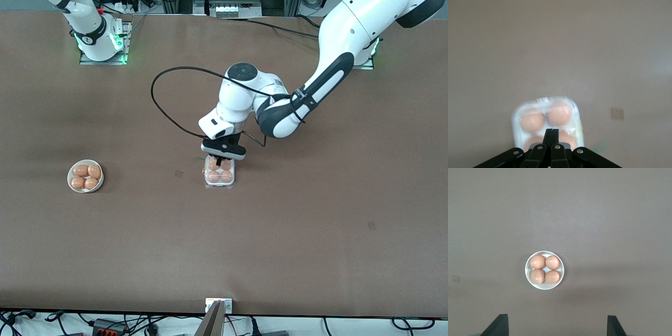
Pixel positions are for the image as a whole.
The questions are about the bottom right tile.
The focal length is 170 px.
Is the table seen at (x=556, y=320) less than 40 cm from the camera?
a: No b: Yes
a
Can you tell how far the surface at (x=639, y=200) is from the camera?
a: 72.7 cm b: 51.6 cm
b
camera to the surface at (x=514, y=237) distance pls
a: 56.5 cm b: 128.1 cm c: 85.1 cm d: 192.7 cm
a
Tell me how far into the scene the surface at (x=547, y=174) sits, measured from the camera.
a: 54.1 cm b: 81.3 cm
a
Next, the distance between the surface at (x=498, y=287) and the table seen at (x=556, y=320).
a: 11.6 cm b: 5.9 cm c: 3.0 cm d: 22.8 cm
d
